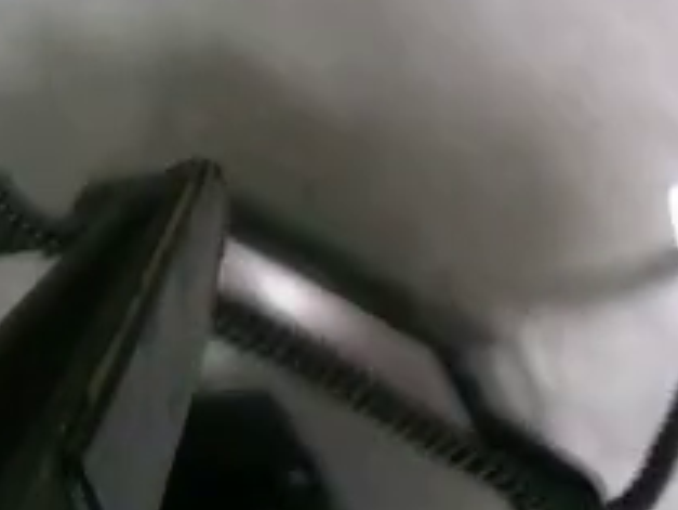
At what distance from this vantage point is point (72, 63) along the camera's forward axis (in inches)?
32.13

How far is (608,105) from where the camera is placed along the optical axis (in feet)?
2.44

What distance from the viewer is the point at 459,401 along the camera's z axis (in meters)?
0.62

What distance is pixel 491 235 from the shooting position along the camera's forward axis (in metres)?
0.79

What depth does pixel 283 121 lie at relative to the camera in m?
0.80

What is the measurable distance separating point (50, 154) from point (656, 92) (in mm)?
448

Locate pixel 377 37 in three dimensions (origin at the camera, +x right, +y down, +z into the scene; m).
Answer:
(0.030, -0.155, 0.763)

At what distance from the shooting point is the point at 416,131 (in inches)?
30.65

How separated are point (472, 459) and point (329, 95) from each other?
30.1 cm

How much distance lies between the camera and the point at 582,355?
80.7 cm

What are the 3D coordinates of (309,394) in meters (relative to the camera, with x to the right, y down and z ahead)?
(-0.013, 0.075, 0.590)

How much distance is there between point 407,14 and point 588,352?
289 millimetres

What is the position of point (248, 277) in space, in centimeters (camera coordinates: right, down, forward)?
(-4.4, 1.1, 57.1)

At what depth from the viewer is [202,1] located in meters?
0.78

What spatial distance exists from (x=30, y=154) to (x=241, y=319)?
345 mm

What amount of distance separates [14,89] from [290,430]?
37.3 cm

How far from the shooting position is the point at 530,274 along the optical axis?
79.5 cm
